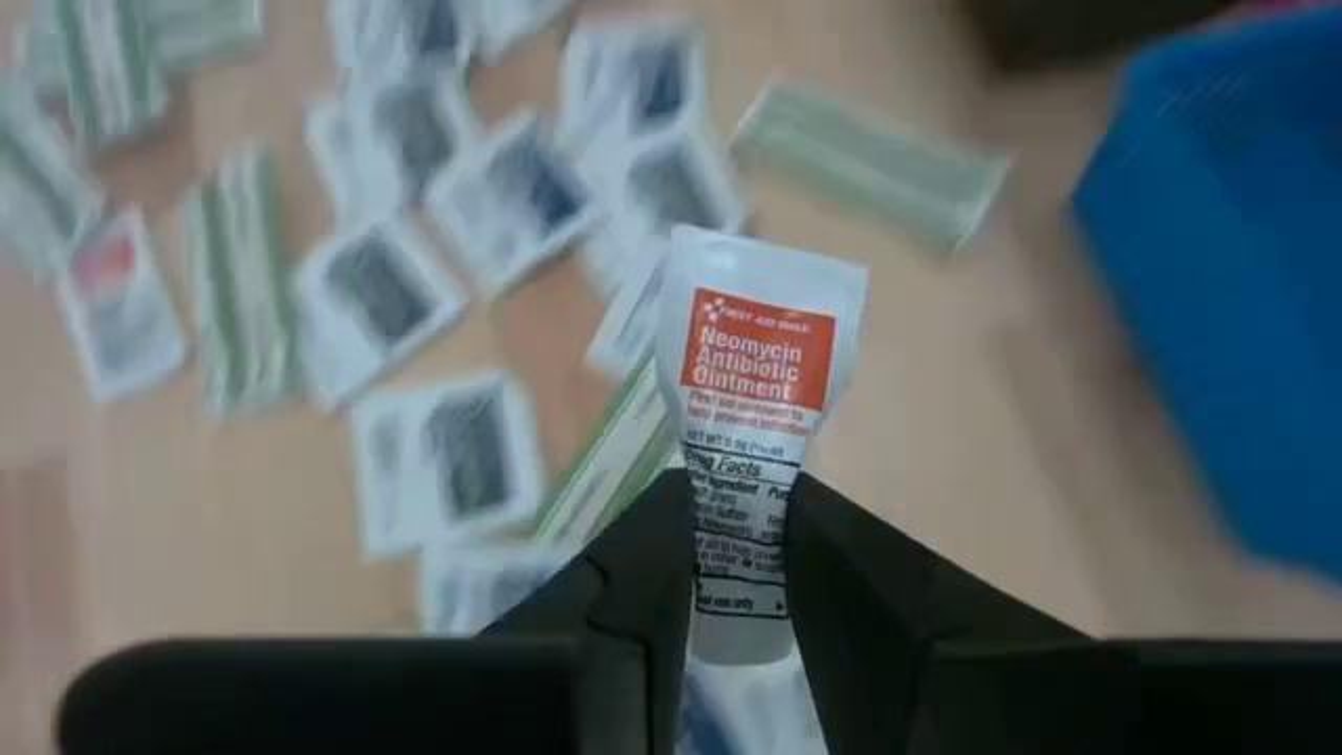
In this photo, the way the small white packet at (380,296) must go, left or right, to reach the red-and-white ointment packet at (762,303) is right.
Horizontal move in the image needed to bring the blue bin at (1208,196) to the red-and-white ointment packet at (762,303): left.
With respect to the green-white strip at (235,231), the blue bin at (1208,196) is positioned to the right in the frame.
